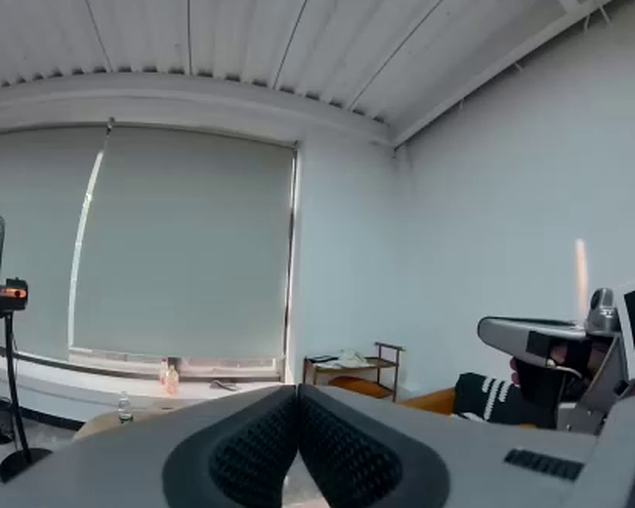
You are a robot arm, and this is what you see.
### In this picture, how far from the camera is the spot at (444, 345) (meters)?
1.77 metres.

### What is the true 3D distance from the spot at (270, 133) to the spot at (279, 280) (meters)?
1.45 metres.

### which is nearer, the spot at (191, 171) or the spot at (358, 103)
The spot at (191, 171).

### distance from camera to the spot at (270, 133) (meters)?
2.15 metres.

### Say the depth of the spot at (279, 280). (Unit: meters)
2.07 metres.

### Depth to the spot at (440, 254), please. (Unit: meters)
1.98 metres.

